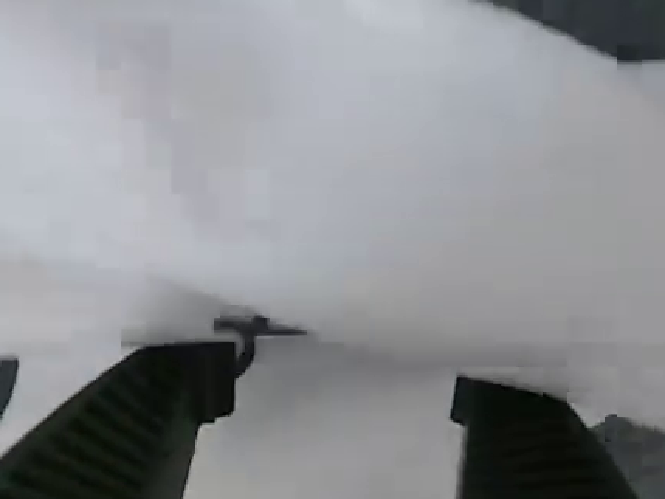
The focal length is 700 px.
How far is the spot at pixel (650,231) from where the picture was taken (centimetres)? 12.5 centimetres or so.
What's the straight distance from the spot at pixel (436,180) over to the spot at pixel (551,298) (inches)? approx 1.2 inches
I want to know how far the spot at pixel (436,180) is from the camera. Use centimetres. It's roughly 11.8 centimetres from the lens.
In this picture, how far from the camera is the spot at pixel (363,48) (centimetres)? It's roughly 10.9 centimetres from the lens.
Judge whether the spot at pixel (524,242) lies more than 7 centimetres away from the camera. Yes.
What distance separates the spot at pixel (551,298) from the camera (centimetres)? Depth: 12.7 centimetres.
